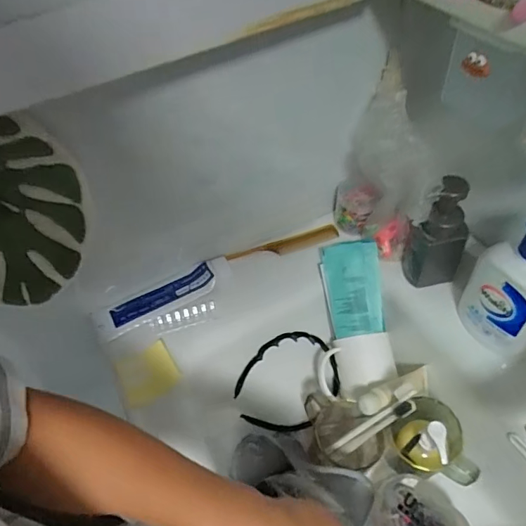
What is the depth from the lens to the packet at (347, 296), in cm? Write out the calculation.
Edges: (345, 241), (360, 335)
True size across the view: about 12.6 cm
Apparent size = sqrt((360 - 345)^2 + (335 - 241)^2) = 95 px
Focal length: about 460 px
Distance = focal length * true size / apparent size = 460 * 12.6 / 95 = 61.0 cm
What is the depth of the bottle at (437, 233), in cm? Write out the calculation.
Edges: (457, 175), (421, 287)
True size across the view: about 14.2 cm
Apparent size = sqrt((457 - 421)^2 + (287 - 175)^2) = 118 px
Distance = focal length * true size / apparent size = 460 * 14.2 / 118 = 55.4 cm
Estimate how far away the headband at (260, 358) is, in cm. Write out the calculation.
Edges: (235, 385), (340, 384)
True size across the view: about 14.2 cm
Apparent size = sqrt((340 - 235)^2 + (385 - 384)^2) = 105 px
Distance = focal length * true size / apparent size = 460 * 14.2 / 105 = 62.2 cm
